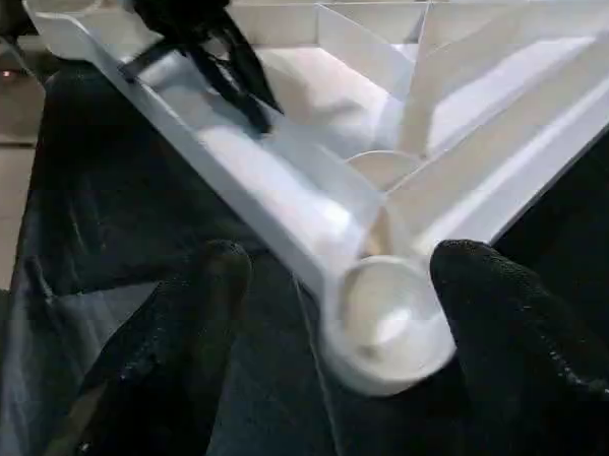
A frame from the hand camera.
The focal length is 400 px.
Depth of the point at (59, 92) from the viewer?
28.2 centimeters
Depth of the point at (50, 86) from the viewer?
28.7 centimeters
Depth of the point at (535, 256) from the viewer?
23.4 centimeters
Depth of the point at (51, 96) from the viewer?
28.0 centimeters
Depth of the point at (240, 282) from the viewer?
9.1 centimeters
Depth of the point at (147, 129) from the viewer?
26.7 centimeters
